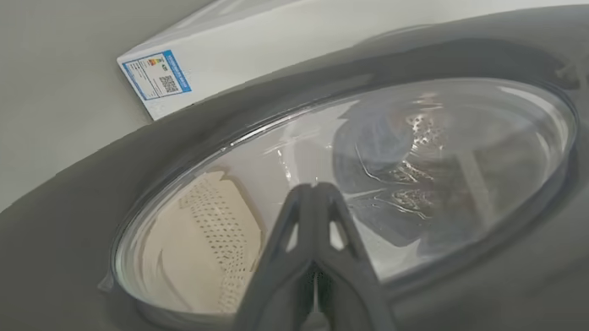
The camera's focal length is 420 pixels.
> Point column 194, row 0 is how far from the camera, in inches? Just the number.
29.8
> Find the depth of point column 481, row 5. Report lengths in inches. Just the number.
14.6
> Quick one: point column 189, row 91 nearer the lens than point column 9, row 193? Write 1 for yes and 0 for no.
0
